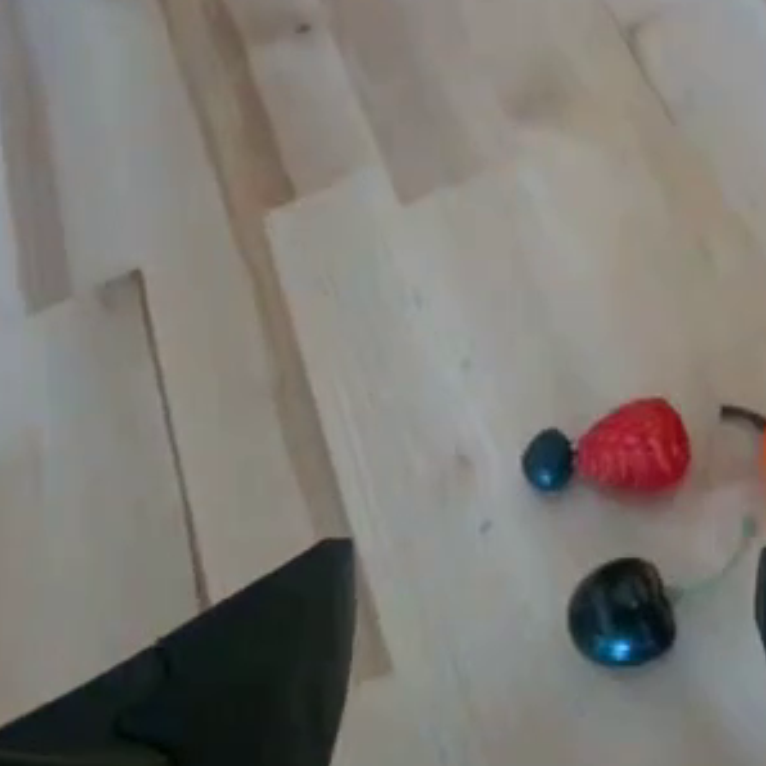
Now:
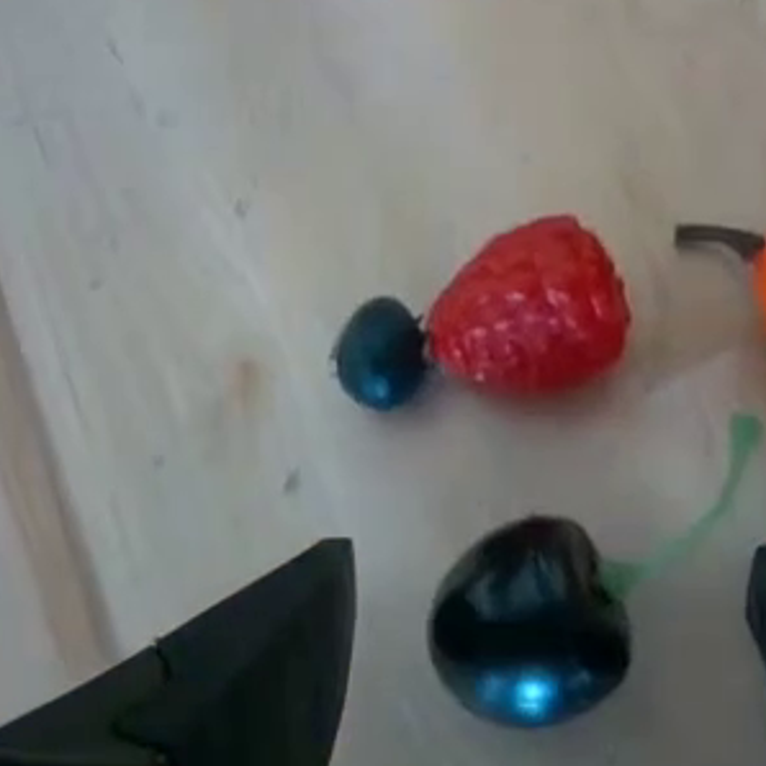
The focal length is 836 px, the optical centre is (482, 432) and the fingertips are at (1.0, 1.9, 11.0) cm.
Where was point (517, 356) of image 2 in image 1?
[628, 472]
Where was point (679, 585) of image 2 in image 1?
[705, 603]
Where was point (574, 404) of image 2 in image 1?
[654, 500]
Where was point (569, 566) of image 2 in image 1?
[648, 584]
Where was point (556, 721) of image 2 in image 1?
[634, 663]
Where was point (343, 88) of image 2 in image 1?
[532, 300]
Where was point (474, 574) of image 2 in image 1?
[594, 584]
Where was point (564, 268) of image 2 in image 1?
[658, 428]
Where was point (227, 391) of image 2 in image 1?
[449, 471]
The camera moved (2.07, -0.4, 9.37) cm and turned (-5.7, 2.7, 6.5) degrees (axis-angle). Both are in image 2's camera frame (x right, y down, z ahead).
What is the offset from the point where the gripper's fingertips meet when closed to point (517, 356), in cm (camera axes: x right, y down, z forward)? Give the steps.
In image 1: (628, 472)
Lens distortion: small
Corrected for the turn = (628, 472) rotated by (5.7, -2.7, -6.5) degrees = (587, 374)
Shift in x = 587 - 517 = 70 px
Pixels from centre = 587 - 482 = 105 px
Depth = (focal length · move right - pixels from centre · move ahead) / shift = (836 · 2.07 - 105 · 9.37) / 70 = (1730.52 - 983.85) / 70 = 746.67 / 70 = 10.7 cm
Right of the camera = (x - centre x) · depth / focal length = (517 - 482) · 10.7 / 836 = 0.4 cm
Down from the camera = (y - centre y) · depth / focal length = (356 - 432) · 10.7 / 836 = -1.0 cm
Offset = (right, down, depth) - fingertips = (0.4, -1.0, 10.7) - (1.0, 1.9, 11.0) = (-0.6, -2.9, -0.3) cm
Would closing now pinch that exact spot? no
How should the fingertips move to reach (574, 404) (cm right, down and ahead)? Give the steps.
In image 1: (654, 500)
Lens distortion: small
Corrected for the turn = (654, 500) rotated by (5.7, -2.7, -6.5) degrees = (615, 399)
Shift in x = 615 - 574 = 41 px
Pixels from centre = 615 - 482 = 133 px
Depth = (focal length · move right - pixels from centre · move ahead) / shift = (836 · 2.07 - 133 · 9.37) / 41 = (1730.52 - 1246.21) / 41 = 484.31 / 41 = 11.8 cm
Right of the camera = (x - centre x) · depth / focal length = (574 - 482) · 11.8 / 836 = 1.3 cm
Down from the camera = (y - centre y) · depth / focal length = (404 - 432) · 11.8 / 836 = -0.4 cm
Offset = (right, down, depth) - fingertips = (1.3, -0.4, 11.8) - (1.0, 1.9, 11.0) = (0.3, -2.3, 0.8) cm
Would closing now pinch that exact spot? no
